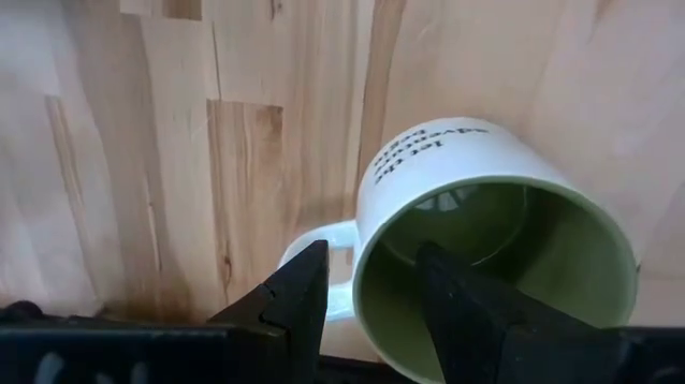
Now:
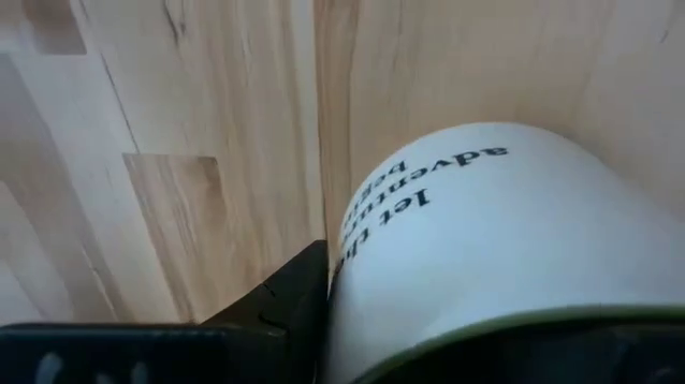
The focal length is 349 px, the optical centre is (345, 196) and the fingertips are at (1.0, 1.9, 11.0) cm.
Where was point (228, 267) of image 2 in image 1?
[272, 201]
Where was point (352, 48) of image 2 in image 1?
[396, 33]
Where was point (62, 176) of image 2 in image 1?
[149, 117]
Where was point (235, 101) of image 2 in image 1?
[307, 64]
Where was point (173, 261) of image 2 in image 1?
[224, 195]
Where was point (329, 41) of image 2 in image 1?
[381, 25]
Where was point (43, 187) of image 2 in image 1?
[128, 126]
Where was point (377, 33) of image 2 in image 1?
[413, 25]
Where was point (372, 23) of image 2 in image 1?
[411, 17]
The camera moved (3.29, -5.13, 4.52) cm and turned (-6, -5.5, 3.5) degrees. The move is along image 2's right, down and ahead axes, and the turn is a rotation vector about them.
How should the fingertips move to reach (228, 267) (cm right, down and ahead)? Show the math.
Match in image 1: (272, 201)
Lens distortion: small
With the camera's turn undone = (272, 201) rotated by (6, 5.5, -3.5) degrees = (306, 168)
Parallax in y = 168 - 267 = -99 px
Pixels from centre = 168 - 196 = -28 px
Depth = (focal length * move down - pixels from centre * move ahead) / parallax = (349 * (-5.13) - (-28) * 4.52) / (-99) = (-1790.37 - (-126.56)) / (-99) = -1663.81 / (-99) = 16.8 cm
Right of the camera = (x - centre x) * depth / focal length = (228 - 345) * 16.8 / 349 = -5.6 cm
Down from the camera = (y - centre y) * depth / focal length = (267 - 196) * 16.8 / 349 = 3.4 cm
From the fingertips = (right, down, depth) - fingertips = (-5.6, 3.4, 16.8) - (1.0, 1.9, 11.0) = (-6.6, 1.5, 5.8) cm
Is that point where the fingertips would close? no
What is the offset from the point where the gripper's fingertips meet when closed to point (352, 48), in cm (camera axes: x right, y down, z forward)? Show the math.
Match in image 1: (396, 33)
Lens distortion: small
With the camera's turn undone = (396, 33) rotated by (6, 5.5, -3.5) degrees = (423, -22)
Parallax in x = 423 - 352 = 71 px
Pixels from centre = 423 - 345 = 78 px
Depth = (focal length * move right - pixels from centre * move ahead) / parallax = (349 * 3.29 - 78 * 4.52) / 71 = (1148.21 - 352.56) / 71 = 795.65 / 71 = 11.2 cm
Right of the camera = (x - centre x) * depth / focal length = (352 - 345) * 11.2 / 349 = 0.2 cm
Down from the camera = (y - centre y) * depth / focal length = (48 - 196) * 11.2 / 349 = -4.7 cm
From the fingertips = (right, down, depth) - fingertips = (0.2, -4.7, 11.2) - (1.0, 1.9, 11.0) = (-0.8, -6.6, 0.2) cm
Is that point where the fingertips would close? no
